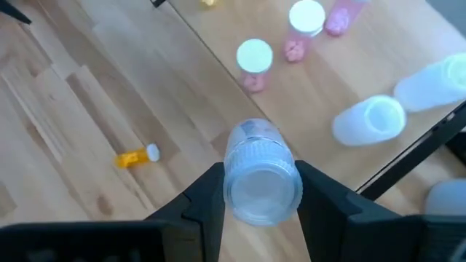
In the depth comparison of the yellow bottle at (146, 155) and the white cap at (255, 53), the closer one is the white cap.
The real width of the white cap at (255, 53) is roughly 2.6 cm.
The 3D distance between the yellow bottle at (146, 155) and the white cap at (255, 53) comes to 27.0 cm.
